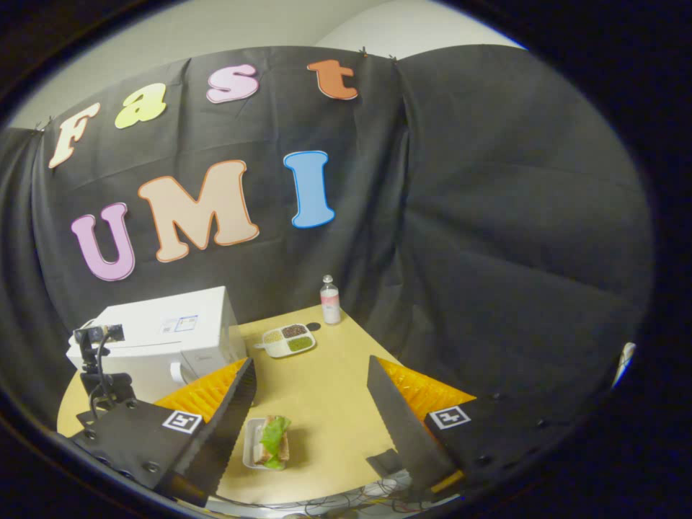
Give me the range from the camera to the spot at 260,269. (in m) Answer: 0.765 m
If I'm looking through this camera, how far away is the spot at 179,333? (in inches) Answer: 13.6 in
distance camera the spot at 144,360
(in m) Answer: 0.265 m
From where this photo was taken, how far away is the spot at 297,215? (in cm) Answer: 76.8 cm
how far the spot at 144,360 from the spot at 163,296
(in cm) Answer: 45.2 cm
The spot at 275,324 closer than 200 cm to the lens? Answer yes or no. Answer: Yes
